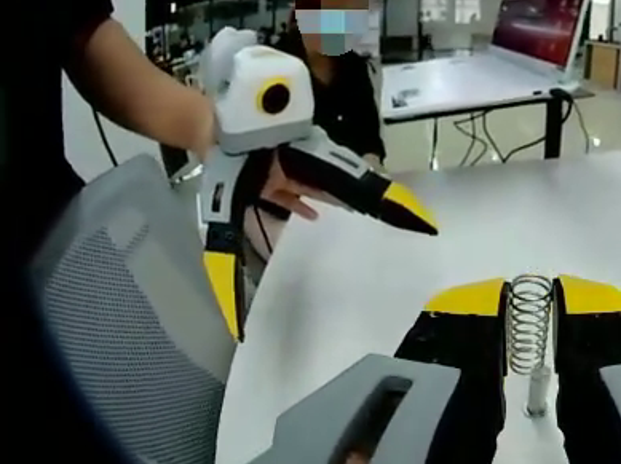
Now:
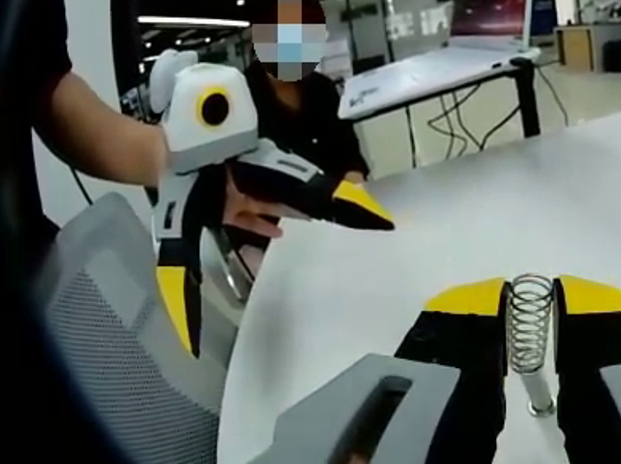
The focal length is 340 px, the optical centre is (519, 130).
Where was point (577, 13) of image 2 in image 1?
[609, 30]
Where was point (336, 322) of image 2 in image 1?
[354, 308]
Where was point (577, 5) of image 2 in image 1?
[611, 22]
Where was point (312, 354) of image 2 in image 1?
[329, 335]
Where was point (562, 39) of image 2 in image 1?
[591, 53]
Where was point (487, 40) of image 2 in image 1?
[530, 61]
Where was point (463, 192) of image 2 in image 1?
[484, 201]
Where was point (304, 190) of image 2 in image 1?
[354, 186]
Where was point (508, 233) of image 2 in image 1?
[522, 250]
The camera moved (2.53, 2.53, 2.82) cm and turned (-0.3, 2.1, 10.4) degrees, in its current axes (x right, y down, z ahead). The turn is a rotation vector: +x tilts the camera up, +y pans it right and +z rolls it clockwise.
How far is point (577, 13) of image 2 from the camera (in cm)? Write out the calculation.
Same point in image 1: (609, 30)
Lens distortion: too large to triangulate
Depth by eye ≈ 512.3 cm
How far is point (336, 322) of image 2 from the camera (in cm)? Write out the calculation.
Same point in image 1: (354, 308)
Lens distortion: too large to triangulate
Depth by eye ≈ 21.7 cm
